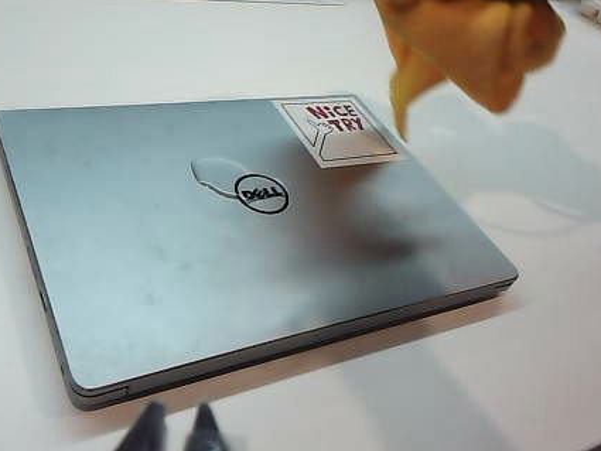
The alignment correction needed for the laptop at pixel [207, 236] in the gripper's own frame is 1.6 centimeters to the left and 15.5 centimeters down.
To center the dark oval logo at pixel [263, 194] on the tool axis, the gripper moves 2.1 centimeters to the right and 15.4 centimeters down.
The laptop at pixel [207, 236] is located 31.3 centimeters from the end effector's fingertips.
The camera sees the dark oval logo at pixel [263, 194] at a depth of 45.3 centimeters.
